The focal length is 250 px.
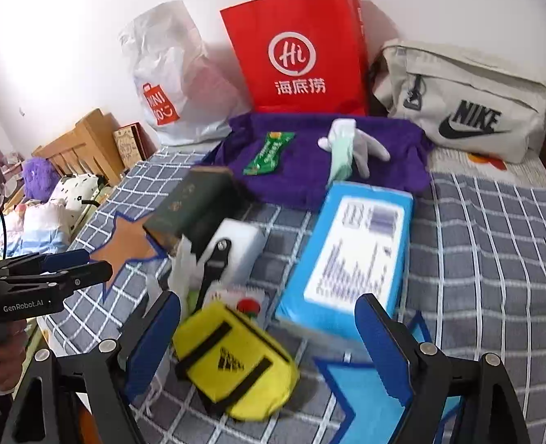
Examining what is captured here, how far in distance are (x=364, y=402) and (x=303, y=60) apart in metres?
0.480

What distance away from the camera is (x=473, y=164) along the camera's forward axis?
12.53 inches

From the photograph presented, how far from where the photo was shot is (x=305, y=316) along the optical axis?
0.592 feet

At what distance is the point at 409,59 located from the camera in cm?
30.5

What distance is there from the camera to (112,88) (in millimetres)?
702

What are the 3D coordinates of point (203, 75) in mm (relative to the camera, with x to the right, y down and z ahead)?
(-136, -292, 427)

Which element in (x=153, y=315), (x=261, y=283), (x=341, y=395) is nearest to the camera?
(x=153, y=315)

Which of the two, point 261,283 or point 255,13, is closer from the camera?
point 261,283

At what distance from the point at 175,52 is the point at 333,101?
0.308 m

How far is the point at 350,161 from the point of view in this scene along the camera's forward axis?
279 millimetres

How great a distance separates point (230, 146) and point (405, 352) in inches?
17.47

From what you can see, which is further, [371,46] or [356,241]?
[371,46]

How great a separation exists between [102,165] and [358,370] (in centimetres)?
115.0

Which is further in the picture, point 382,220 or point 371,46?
point 371,46

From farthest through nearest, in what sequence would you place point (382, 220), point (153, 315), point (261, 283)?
point (261, 283), point (382, 220), point (153, 315)

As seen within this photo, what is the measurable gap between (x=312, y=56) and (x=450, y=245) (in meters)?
0.358

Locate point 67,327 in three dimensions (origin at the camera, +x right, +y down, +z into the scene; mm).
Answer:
(-322, 164, 271)

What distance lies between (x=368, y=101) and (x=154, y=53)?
415 mm

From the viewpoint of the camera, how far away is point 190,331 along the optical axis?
7.64 inches

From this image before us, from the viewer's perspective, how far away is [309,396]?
0.589 ft

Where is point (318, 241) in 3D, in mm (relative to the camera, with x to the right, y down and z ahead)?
(40, 18, 222)

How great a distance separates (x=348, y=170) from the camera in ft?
0.900

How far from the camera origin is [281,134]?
0.461 meters
